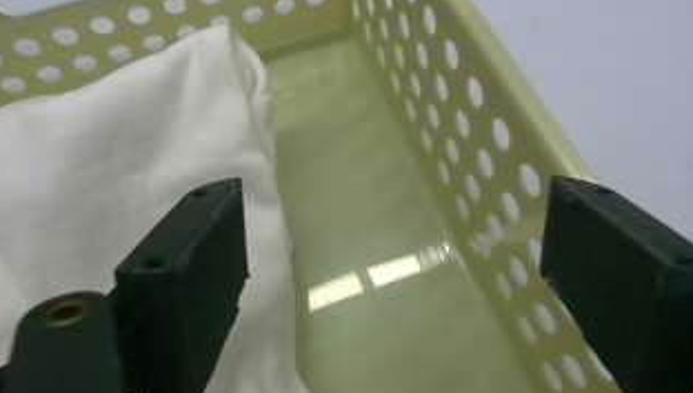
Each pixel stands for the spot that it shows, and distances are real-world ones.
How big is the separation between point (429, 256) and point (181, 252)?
0.13m

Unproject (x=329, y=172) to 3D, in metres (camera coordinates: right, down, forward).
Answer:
(-0.007, -0.010, 0.202)

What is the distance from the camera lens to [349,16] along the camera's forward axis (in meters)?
0.23

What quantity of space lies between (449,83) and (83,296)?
11.7 cm

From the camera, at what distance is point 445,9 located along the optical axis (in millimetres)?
136

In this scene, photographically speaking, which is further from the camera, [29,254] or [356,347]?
[356,347]

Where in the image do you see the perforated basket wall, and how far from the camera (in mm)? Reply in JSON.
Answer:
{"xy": [465, 132], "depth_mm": 150}

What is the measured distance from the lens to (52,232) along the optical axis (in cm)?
14.3

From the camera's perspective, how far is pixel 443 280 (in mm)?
181

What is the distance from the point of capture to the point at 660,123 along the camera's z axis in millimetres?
207

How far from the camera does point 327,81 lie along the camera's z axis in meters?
0.22

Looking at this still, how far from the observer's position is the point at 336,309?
17.7 cm

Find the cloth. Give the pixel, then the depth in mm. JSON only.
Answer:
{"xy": [76, 185], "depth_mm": 144}

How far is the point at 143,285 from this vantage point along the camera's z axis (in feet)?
0.22

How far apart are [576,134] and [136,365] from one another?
195 millimetres

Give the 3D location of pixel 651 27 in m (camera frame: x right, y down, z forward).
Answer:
(0.152, -0.084, 0.231)

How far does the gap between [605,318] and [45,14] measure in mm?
211

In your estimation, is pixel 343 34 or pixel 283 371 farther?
pixel 343 34

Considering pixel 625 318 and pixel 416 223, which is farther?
pixel 416 223
